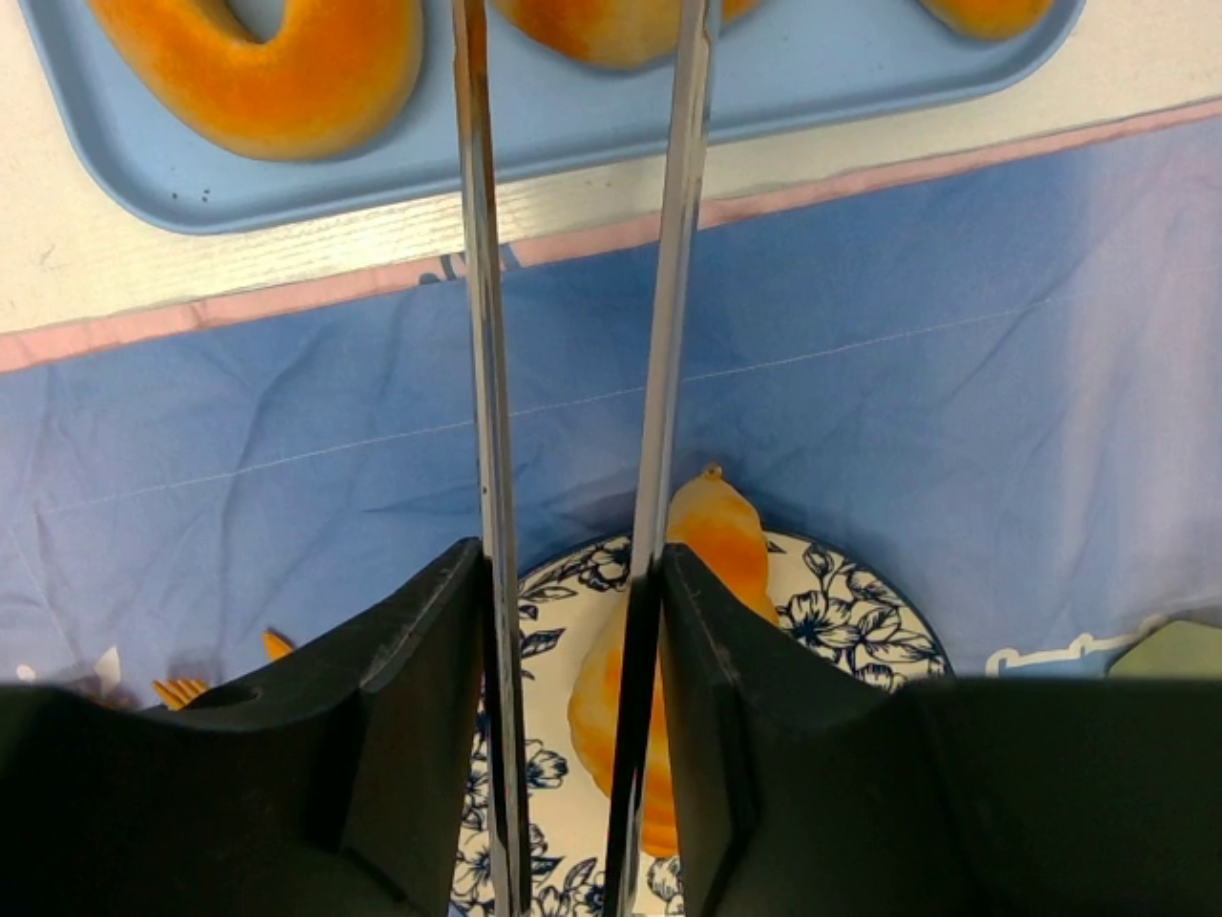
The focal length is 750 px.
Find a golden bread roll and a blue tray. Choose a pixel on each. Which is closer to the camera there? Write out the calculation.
Golden bread roll: pixel (308, 94), depth ≈ 19.5 cm
Blue tray: pixel (808, 62), depth ≈ 22.9 cm
Depths: 19.5 < 22.9
Answer: golden bread roll
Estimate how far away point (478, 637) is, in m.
0.14
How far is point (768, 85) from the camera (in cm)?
23.1
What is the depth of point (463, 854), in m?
0.30
